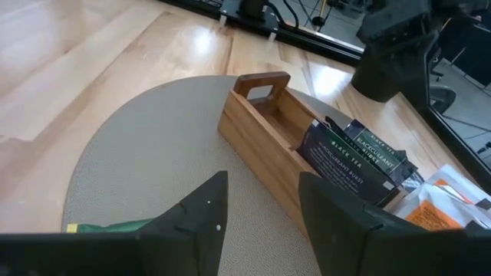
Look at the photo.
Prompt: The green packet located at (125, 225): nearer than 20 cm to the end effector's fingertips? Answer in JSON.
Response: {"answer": true}

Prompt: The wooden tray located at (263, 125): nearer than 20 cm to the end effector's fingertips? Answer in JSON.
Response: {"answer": true}

